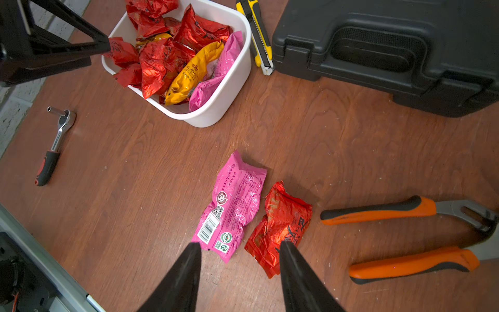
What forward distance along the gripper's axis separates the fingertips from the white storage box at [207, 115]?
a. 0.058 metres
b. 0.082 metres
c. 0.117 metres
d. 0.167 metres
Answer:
d
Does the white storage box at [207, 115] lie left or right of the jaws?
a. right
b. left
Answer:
b
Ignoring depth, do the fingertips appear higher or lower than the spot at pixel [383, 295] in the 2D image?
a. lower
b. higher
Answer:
b
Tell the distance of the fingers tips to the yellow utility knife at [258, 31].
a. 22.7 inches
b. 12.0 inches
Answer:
b
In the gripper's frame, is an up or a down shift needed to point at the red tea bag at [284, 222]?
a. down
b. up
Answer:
a
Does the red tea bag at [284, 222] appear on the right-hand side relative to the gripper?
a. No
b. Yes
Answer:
b
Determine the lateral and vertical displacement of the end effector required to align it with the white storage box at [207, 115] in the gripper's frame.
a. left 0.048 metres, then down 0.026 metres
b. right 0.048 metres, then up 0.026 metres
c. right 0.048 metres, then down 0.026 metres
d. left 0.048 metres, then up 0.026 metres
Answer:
d
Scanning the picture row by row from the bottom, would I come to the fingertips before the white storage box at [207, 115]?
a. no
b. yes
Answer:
b
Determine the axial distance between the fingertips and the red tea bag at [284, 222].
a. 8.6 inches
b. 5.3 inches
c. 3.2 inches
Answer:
c
